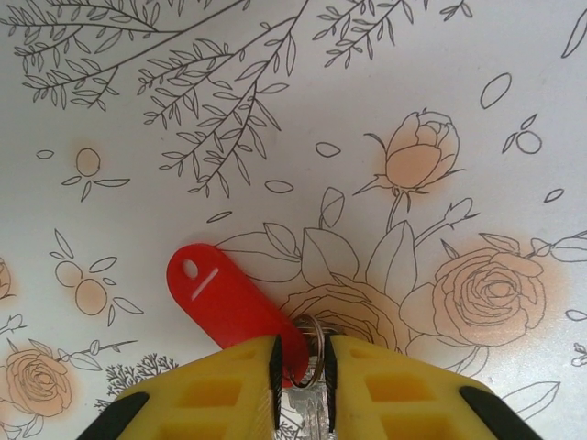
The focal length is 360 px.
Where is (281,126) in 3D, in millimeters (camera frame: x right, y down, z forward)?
(-4, -24, 90)

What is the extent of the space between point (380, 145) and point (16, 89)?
0.345 ft

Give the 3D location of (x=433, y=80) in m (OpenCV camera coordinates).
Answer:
(0.031, -0.032, 0.081)

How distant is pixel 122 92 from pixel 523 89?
0.100m

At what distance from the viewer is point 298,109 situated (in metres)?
0.088

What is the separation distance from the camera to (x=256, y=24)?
3.41 inches

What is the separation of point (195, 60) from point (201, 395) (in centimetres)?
7.9

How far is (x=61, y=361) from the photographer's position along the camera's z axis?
4.71 inches

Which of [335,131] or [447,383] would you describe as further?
[335,131]

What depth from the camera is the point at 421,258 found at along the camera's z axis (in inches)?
3.52

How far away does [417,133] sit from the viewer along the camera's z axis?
8.4 cm

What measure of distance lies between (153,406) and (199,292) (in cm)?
4.2

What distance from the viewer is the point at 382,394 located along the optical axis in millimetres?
72

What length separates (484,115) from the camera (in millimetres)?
80

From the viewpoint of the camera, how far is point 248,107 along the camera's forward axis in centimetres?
9.1

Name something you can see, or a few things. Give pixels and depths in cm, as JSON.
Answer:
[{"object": "red-tagged key", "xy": [225, 302], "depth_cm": 9.9}]

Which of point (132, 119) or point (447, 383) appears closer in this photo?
point (447, 383)

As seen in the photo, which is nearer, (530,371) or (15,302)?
(530,371)
